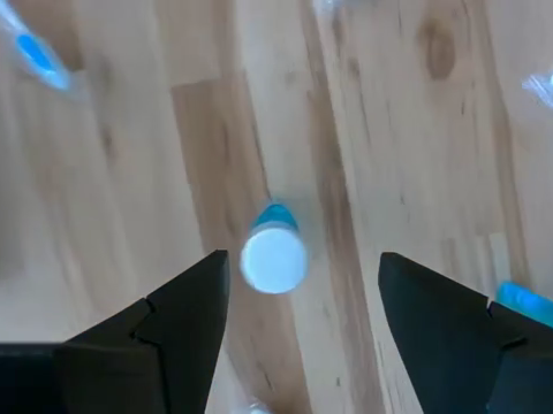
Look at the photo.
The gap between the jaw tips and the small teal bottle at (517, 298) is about 6.5 in.
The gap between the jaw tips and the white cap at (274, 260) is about 0.8 in.
